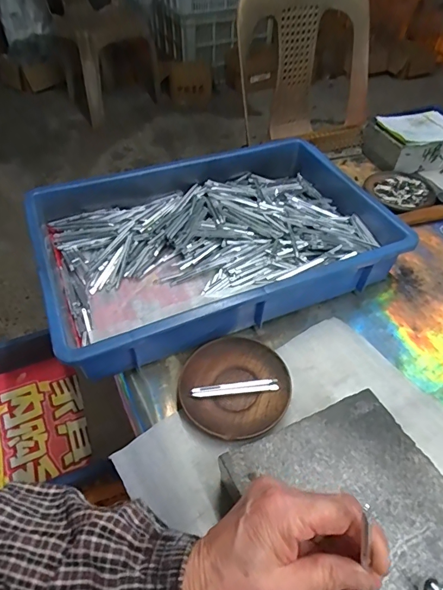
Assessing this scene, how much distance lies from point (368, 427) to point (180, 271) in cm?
30.1

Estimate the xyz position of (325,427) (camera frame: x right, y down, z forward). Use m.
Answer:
(0.090, 0.114, 0.353)

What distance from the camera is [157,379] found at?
0.45m

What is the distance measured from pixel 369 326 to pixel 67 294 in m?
0.37

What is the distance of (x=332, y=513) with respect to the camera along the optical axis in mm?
225

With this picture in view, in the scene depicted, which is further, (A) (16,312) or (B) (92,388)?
(A) (16,312)

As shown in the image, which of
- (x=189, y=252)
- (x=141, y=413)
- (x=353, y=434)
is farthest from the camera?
(x=189, y=252)

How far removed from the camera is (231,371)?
0.45 metres

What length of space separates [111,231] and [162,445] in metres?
0.30

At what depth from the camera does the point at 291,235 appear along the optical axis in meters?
0.55

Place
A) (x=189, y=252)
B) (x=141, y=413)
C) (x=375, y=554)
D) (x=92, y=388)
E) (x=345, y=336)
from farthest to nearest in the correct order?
1. (x=92, y=388)
2. (x=189, y=252)
3. (x=345, y=336)
4. (x=141, y=413)
5. (x=375, y=554)

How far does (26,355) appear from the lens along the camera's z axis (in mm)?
739

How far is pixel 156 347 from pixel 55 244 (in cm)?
22.9

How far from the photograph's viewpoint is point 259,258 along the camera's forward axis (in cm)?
53.5

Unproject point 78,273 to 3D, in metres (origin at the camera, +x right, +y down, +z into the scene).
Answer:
(-0.184, -0.028, 0.529)

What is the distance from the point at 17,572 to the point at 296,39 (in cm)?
111.9

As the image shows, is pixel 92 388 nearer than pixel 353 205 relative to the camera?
No

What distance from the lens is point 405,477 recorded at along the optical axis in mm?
326

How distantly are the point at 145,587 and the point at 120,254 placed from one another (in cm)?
40.0

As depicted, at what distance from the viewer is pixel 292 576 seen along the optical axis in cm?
22.4

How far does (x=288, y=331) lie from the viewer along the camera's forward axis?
492 millimetres

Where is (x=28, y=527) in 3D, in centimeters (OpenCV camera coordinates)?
(-12.1, 14.7, 25.8)

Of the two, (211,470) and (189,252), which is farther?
(189,252)
